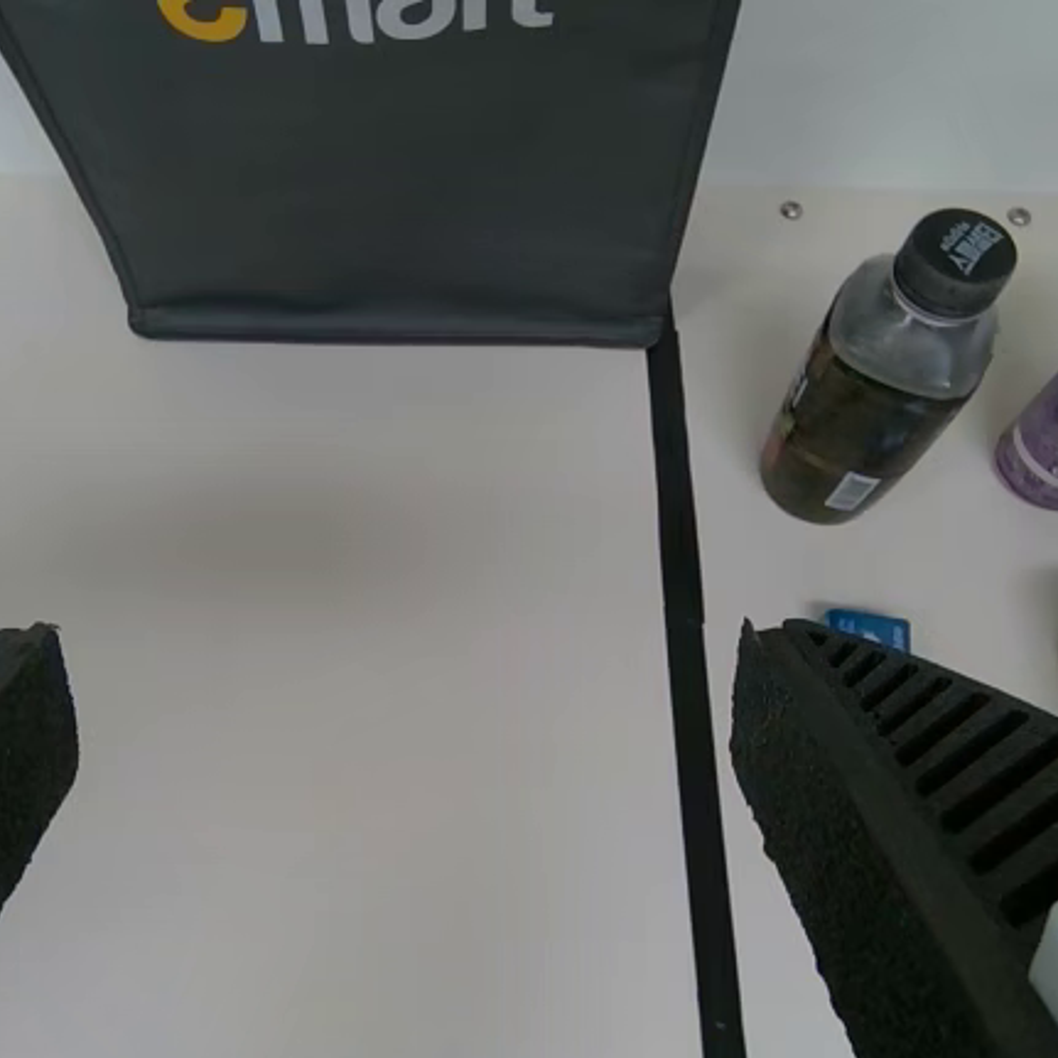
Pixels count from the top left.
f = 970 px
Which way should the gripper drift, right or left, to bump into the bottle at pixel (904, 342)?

right

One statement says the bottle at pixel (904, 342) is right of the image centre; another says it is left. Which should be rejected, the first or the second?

the second

